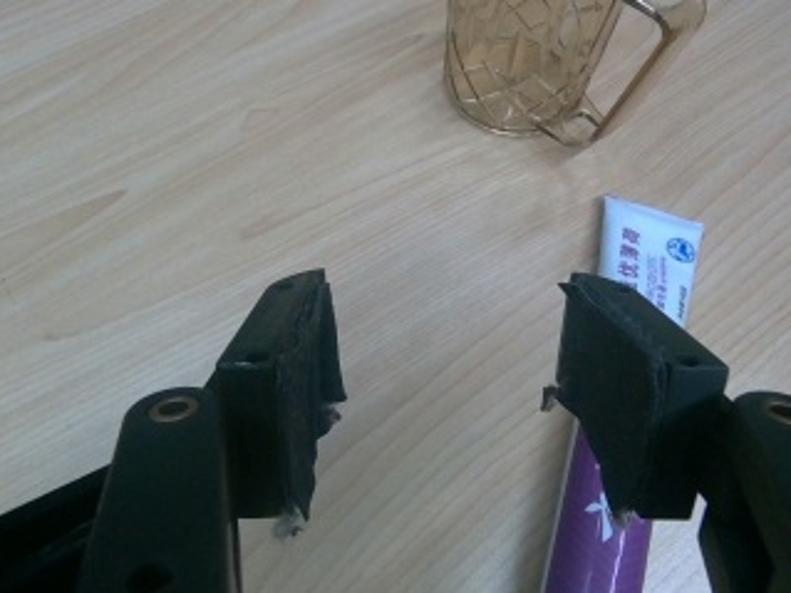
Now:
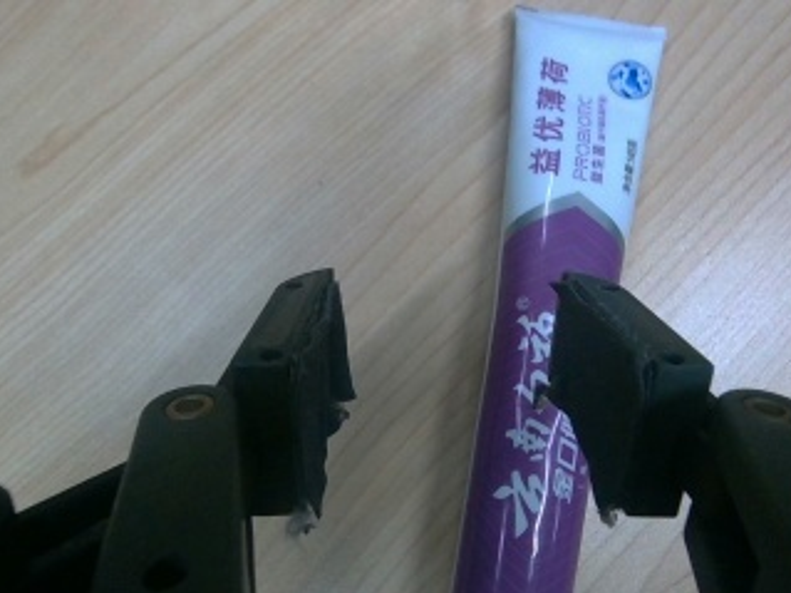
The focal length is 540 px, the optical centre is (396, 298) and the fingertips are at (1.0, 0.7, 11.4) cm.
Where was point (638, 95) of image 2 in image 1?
[686, 260]
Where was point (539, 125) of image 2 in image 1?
[622, 266]
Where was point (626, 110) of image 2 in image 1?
[679, 268]
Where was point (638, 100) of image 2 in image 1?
[686, 263]
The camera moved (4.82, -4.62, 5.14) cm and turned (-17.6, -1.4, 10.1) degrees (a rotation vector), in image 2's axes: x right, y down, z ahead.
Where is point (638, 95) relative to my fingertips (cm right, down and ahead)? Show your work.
Match in image 1: (686, 260)
Lens distortion: small
Without the rotation = (686, 260) rotated by (17.6, 1.4, -10.1) degrees = (702, 24)
Parallax in y = 24 - 95 = -71 px
Pixels from centre = 24 - 298 = -274 px
Depth = (focal length · move down - pixels from centre · move ahead) / parallax = (540 · (-4.62) - (-274) · 5.14) / (-71) = (-2494.8 - (-1408.36)) / (-71) = -1086.44 / (-71) = 15.3 cm
Right of the camera = (x - centre x) · depth / focal length = (638 - 396) · 15.3 / 540 = 6.9 cm
Down from the camera = (y - centre y) · depth / focal length = (95 - 298) · 15.3 / 540 = -5.8 cm
Offset = (right, down, depth) - fingertips = (6.9, -5.8, 15.3) - (1.0, 0.7, 11.4) = (5.9, -6.5, 3.9) cm
Would closing now pinch that exact spot? no
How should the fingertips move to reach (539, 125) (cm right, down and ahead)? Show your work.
Match in image 1: (622, 266)
Lens distortion: small
Without the rotation = (622, 266) rotated by (17.6, 1.4, -10.1) degrees = (631, 44)
Parallax in x = 631 - 539 = 92 px
Pixels from centre = 631 - 396 = 235 px
Depth = (focal length · move right - pixels from centre · move ahead) / parallax = (540 · 4.82 - 235 · 5.14) / 92 = (2602.8 - 1207.9) / 92 = 1394.9 / 92 = 15.2 cm
Right of the camera = (x - centre x) · depth / focal length = (539 - 396) · 15.2 / 540 = 4.0 cm
Down from the camera = (y - centre y) · depth / focal length = (125 - 298) · 15.2 / 540 = -4.9 cm
Offset = (right, down, depth) - fingertips = (4.0, -4.9, 15.2) - (1.0, 0.7, 11.4) = (3.0, -5.6, 3.8) cm
Would closing now pinch that exact spot? no
